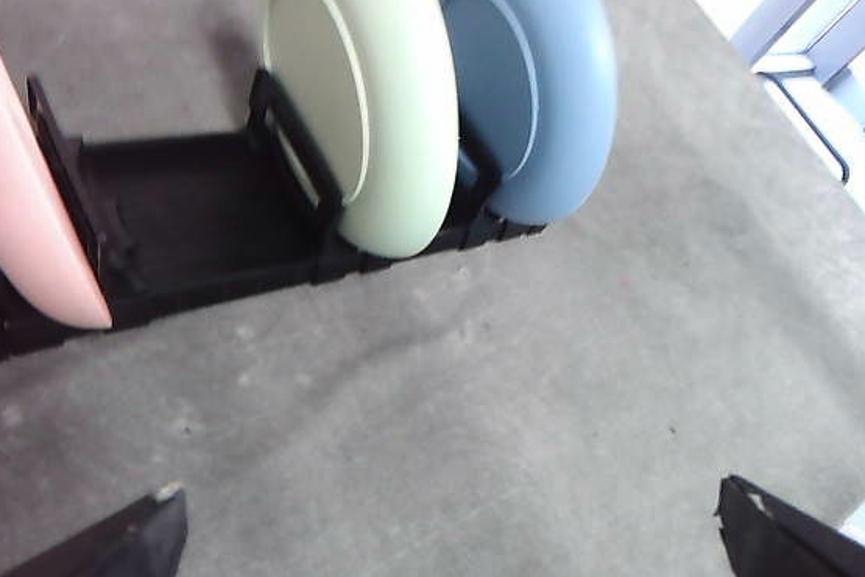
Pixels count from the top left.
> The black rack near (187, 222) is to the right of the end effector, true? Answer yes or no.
no
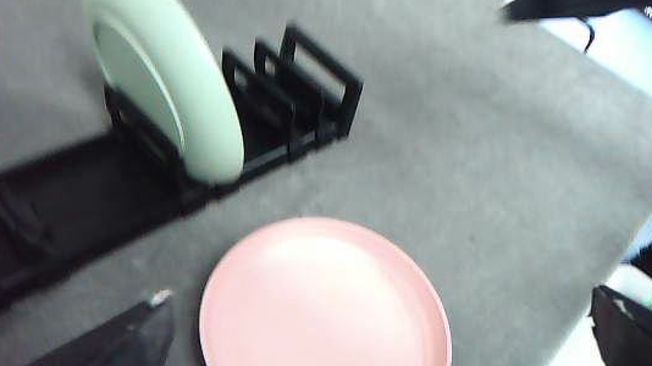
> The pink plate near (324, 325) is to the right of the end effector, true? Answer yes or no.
no
